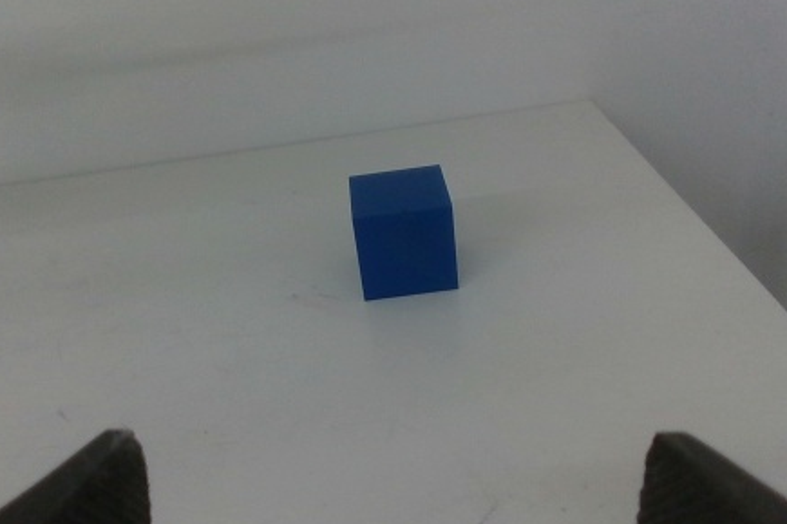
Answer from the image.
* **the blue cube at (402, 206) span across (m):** 0.050
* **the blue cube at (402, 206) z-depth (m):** 0.412
